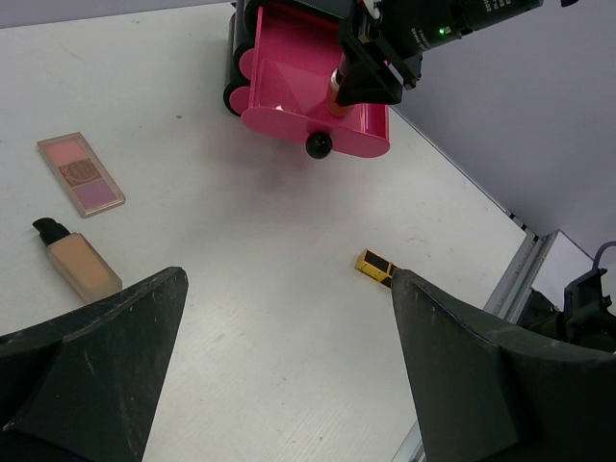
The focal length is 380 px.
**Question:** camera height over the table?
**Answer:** approx. 38.0 centimetres

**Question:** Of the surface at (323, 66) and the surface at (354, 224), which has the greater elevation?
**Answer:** the surface at (323, 66)

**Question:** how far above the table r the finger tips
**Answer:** approx. 25.3 centimetres

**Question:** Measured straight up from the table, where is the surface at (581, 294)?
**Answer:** approx. 11.7 centimetres

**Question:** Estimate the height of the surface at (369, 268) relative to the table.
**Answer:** approx. 1.5 centimetres

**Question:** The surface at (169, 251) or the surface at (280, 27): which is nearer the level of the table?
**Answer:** the surface at (169, 251)

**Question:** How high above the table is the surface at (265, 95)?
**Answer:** approx. 10.6 centimetres

